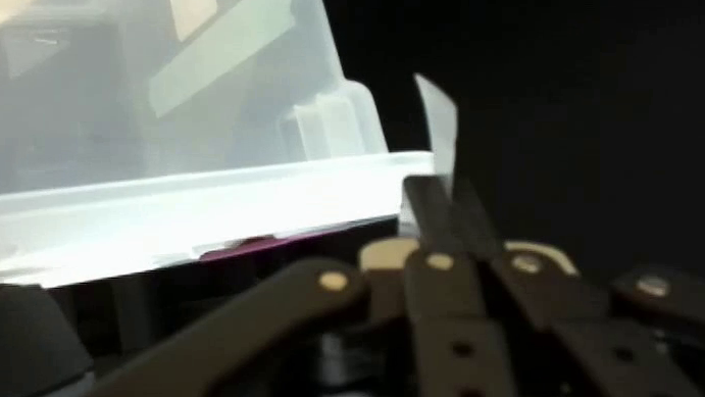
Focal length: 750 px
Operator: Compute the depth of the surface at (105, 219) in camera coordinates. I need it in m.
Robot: 0.181 m
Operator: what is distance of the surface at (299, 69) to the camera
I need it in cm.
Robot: 26.8 cm
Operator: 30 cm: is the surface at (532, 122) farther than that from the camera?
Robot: yes
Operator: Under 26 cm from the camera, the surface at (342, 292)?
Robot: yes
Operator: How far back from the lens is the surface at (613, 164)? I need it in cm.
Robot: 55.0 cm
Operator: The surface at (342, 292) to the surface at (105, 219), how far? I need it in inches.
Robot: 3.4 in
